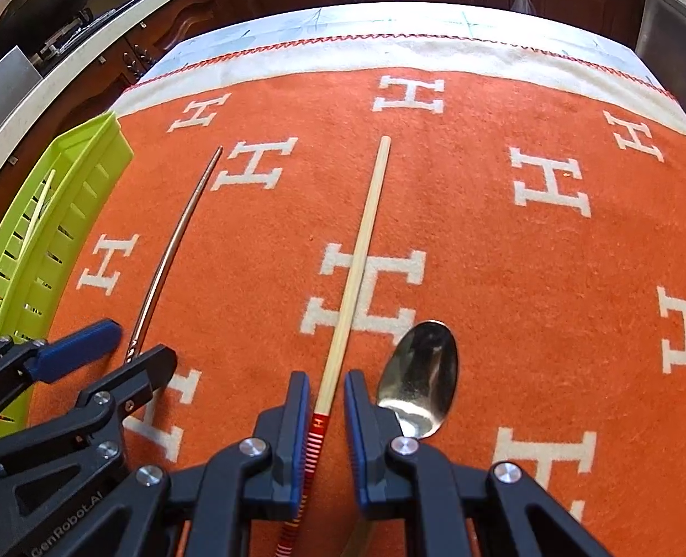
- Report the depth value at the spot at pixel (473, 143). (in millimetres)
- 173 mm
- Find out if the spot at pixel (429, 73) is farther than 400 mm from the camera
Answer yes or no.
- No
- Give me the range from the camera to the spot at pixel (124, 239). (in millimetres)
- 192 mm
- Which would the camera see as farther away: the spot at pixel (320, 416) or the spot at pixel (110, 276)?
- The spot at pixel (110, 276)
- Distance, the spot at pixel (458, 505) to the spot at pixel (110, 276)? (in millimetres)
- 218 mm
- What's the straight distance from the spot at pixel (473, 143) over to the spot at pixel (429, 73)? (in millimetres)
- 86 mm
- Tell me the distance from the viewpoint to the spot at pixel (458, 505). (in millimetres)
- 56 mm
- Tell me the distance between the camera and the spot at pixel (376, 258). (in millimetres)
- 150 mm
